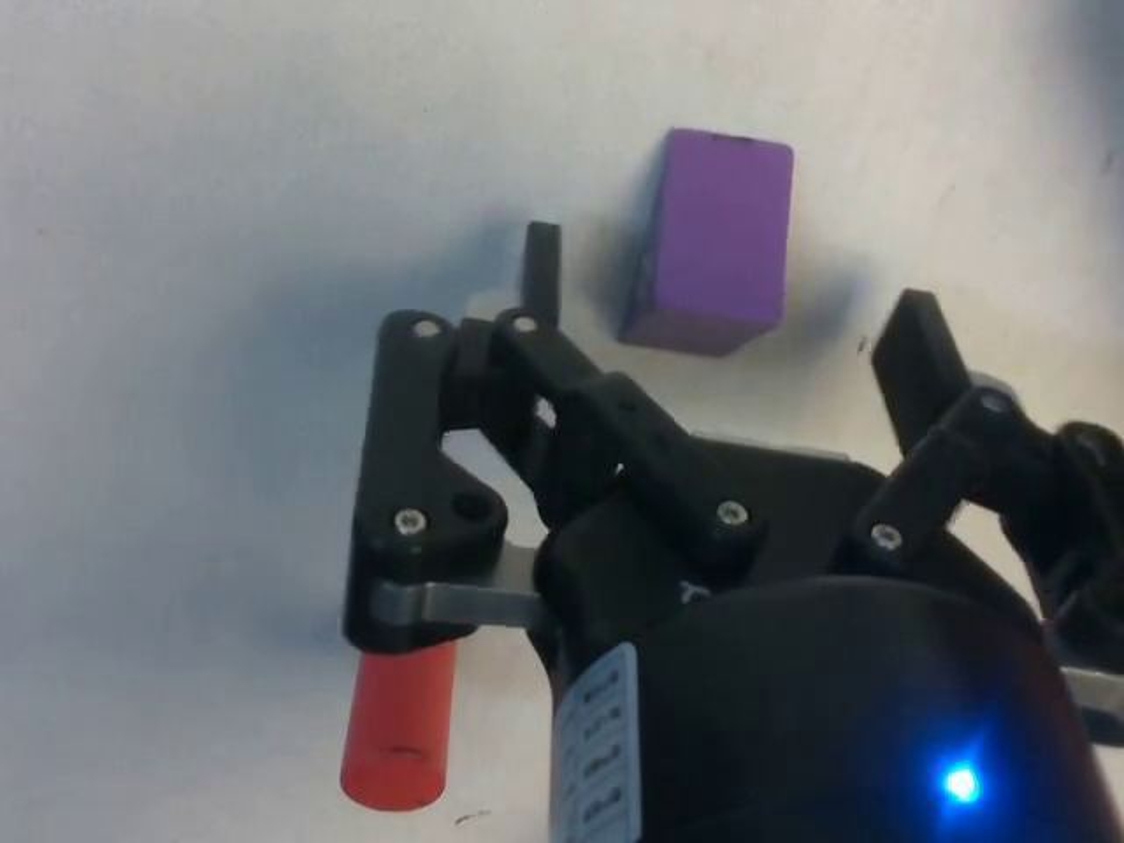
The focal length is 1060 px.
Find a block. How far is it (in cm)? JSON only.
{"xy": [712, 239], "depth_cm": 23.2}
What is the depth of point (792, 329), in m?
0.271
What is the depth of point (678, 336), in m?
0.255
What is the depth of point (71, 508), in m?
0.309
